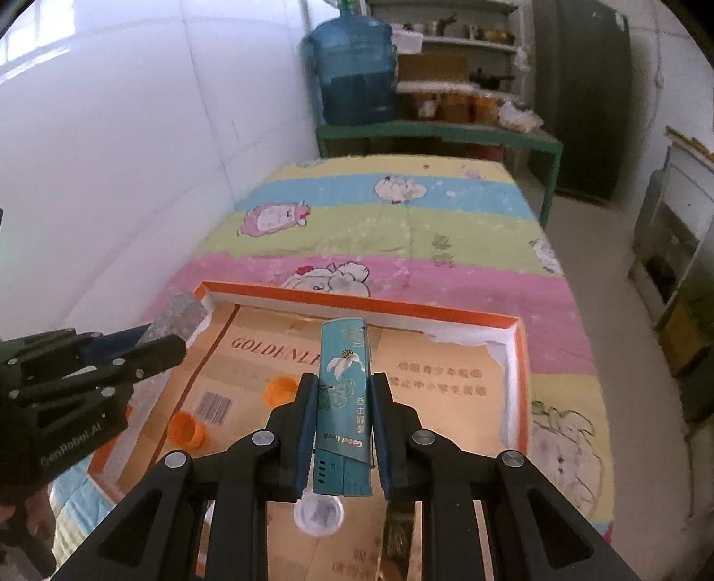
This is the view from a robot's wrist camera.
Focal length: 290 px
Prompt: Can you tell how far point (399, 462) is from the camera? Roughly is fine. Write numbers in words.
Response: seven centimetres

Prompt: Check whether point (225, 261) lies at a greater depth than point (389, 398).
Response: yep

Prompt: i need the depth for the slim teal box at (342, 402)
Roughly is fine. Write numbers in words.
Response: eleven centimetres

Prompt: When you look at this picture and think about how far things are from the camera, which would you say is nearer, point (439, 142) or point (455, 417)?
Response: point (455, 417)

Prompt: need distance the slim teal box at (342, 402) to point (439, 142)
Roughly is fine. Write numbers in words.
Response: one hundred sixty-three centimetres

